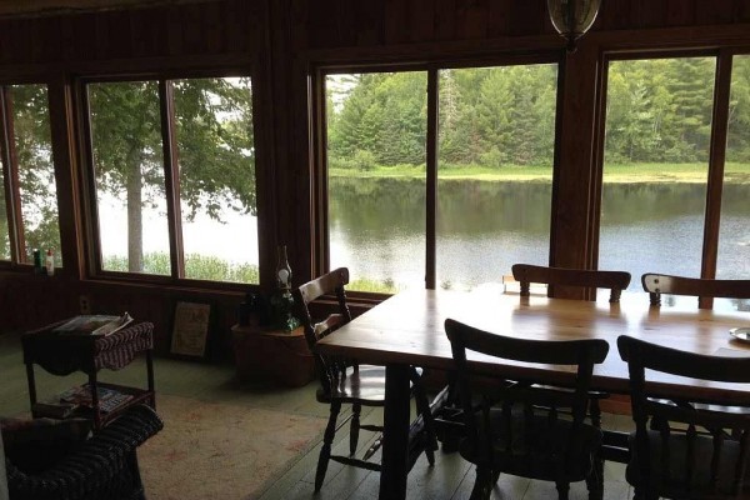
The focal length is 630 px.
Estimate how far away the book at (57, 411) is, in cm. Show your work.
Edge pixels: (31, 409), (75, 411)
True size ~ 20.3 cm
Size in the image = sqrt((75 - 31)**2 + (411 - 409)**2) = 44 px
Distance from the camera = focal length * true size / size in the image = 630 * 20.3 / 44 = 290.7 cm
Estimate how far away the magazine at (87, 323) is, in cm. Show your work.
Edge pixels: (51, 329), (128, 324)
True size ~ 37.8 cm
Size in the image = sqrt((128 - 51)**2 + (329 - 324)**2) = 77 px
Distance from the camera = focal length * true size / size in the image = 630 * 37.8 / 77 = 309.3 cm
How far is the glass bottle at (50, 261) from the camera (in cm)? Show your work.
Edge pixels: (50, 249), (50, 276)
True size ~ 20.5 cm
Size in the image = 276 - 249 = 27 px
Distance from the camera = focal length * true size / size in the image = 630 * 20.5 / 27 = 478.3 cm
